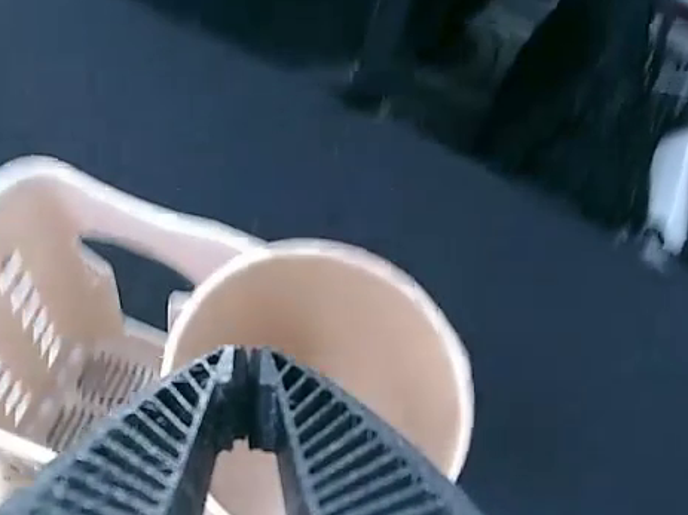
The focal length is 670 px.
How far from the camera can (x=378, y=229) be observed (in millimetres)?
379

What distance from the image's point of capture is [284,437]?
109 millimetres

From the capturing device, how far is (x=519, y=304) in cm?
37.8

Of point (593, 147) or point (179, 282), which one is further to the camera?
point (593, 147)

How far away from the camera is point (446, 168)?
15.86 inches

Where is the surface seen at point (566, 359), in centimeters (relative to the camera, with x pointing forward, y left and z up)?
(37.1, -11.8, -5.4)

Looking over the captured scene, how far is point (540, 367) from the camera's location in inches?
14.43

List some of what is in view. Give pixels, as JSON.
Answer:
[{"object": "paper cup", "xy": [341, 336]}]

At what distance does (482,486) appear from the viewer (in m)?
0.34

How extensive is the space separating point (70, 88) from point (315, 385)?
324mm

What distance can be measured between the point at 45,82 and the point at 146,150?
74mm

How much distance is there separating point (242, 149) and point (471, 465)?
20.9cm

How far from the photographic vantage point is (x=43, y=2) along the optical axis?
39.9 cm

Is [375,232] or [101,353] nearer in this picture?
[101,353]

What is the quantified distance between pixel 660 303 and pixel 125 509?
37.2 cm

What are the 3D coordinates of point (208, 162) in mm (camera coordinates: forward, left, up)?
(377, 77, 54)

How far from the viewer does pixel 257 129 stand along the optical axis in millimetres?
391
